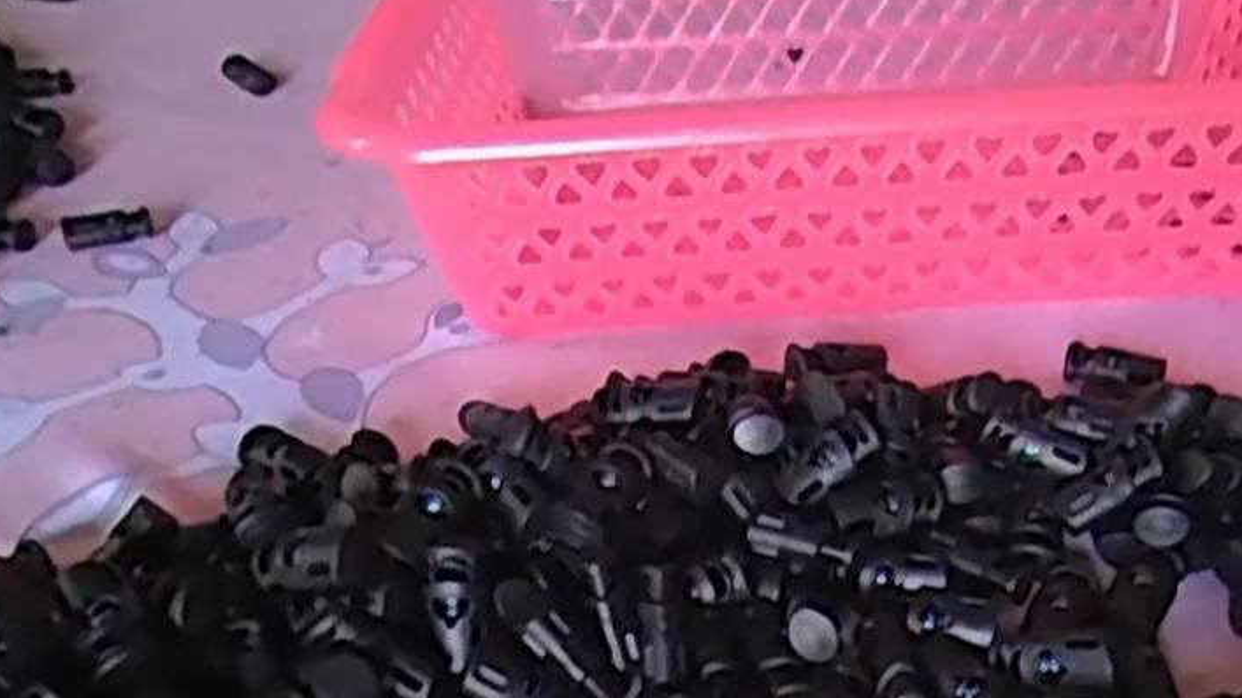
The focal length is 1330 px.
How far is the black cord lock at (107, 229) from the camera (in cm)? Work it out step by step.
Edge pixels: (62, 235), (154, 222)
True span: about 3.1 cm
Span in pixels = sqrt((154 - 62)^2 + (235 - 222)^2) = 93 px
Depth = focal length * true span / span in pixels = 1330 * 3.1 / 93 = 44.3 cm
